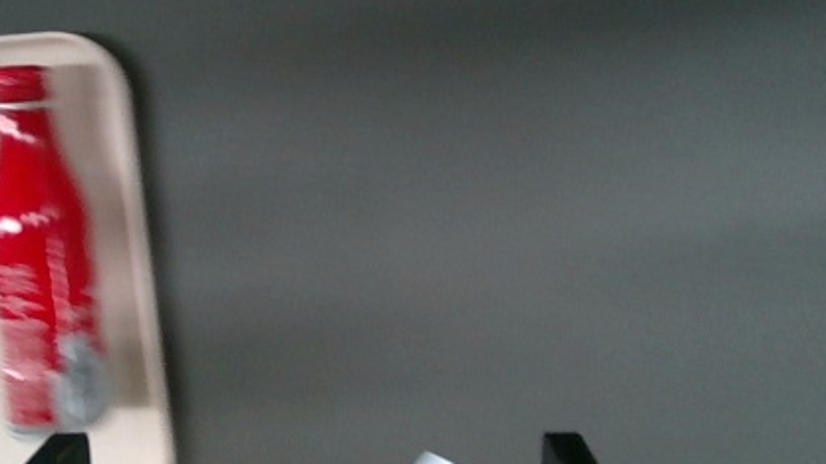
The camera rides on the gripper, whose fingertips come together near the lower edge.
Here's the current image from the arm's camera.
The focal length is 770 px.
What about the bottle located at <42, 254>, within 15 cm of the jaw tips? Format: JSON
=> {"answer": false}
